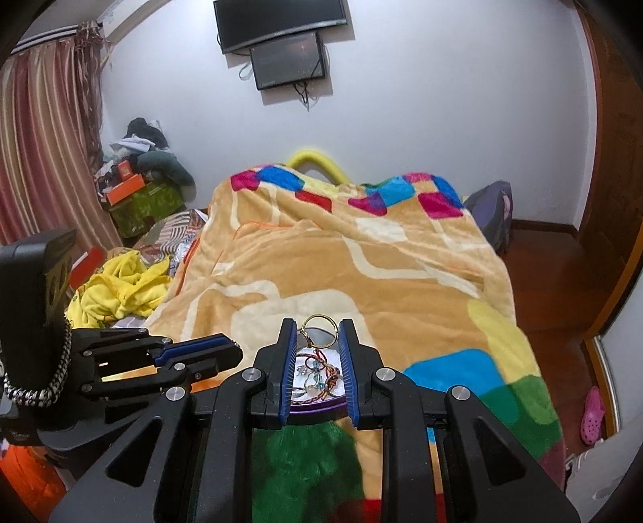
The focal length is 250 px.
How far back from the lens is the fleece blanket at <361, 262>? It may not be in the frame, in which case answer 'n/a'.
35.4 cm

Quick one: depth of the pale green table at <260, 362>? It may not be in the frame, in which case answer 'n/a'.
n/a

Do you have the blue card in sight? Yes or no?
no

